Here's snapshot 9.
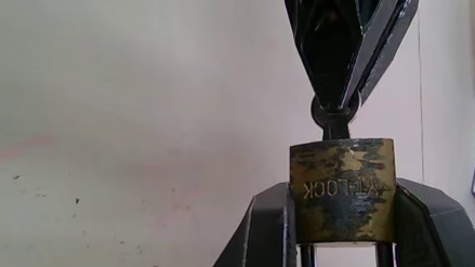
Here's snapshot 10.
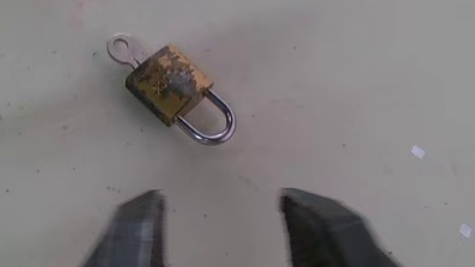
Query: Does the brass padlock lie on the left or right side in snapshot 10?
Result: left
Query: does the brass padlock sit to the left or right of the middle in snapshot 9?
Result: right
